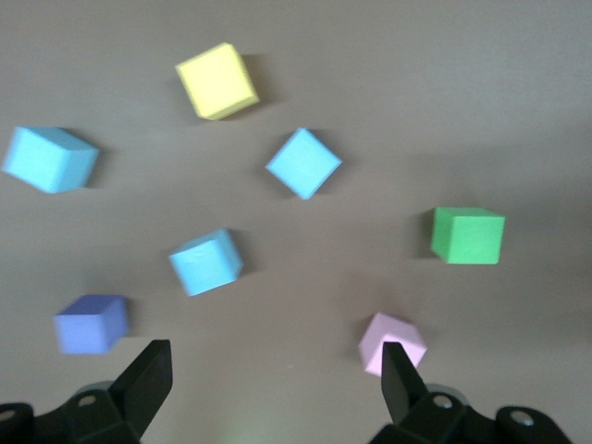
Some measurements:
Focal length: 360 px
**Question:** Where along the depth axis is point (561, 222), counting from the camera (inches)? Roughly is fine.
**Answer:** I'd estimate 19 in.

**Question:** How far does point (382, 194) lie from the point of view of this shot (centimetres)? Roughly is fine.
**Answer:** Around 48 cm.

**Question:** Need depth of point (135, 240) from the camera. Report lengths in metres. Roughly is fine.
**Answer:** Estimated at 0.51 m.

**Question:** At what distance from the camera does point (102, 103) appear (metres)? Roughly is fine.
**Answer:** About 0.46 m from the camera.

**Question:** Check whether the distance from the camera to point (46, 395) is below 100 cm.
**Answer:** Yes

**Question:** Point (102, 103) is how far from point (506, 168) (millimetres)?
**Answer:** About 535 mm, straight-line.

